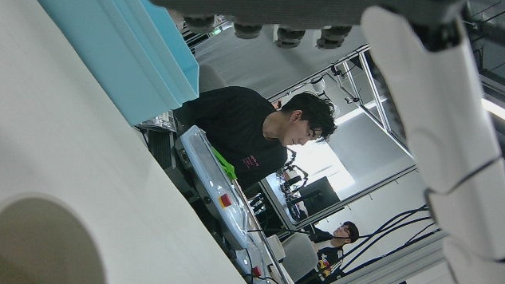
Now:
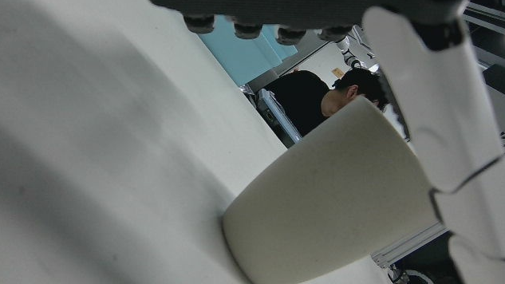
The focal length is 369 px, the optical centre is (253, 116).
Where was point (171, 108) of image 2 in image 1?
out of view
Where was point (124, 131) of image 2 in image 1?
out of view
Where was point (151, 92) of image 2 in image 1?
out of view
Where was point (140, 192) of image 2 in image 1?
out of view
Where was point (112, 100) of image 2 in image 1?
out of view
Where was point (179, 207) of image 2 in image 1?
out of view
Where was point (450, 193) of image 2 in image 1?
on the gripper
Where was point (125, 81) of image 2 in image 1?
out of view
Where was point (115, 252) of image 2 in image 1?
out of view
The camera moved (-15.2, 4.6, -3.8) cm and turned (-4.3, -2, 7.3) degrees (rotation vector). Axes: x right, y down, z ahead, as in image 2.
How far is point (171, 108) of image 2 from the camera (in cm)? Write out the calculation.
Match in image 1: out of view, so can't triangulate
Depth: about 26.3 cm
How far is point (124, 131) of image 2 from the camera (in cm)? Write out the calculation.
Match in image 1: out of view, so can't triangulate
Depth: about 18.0 cm
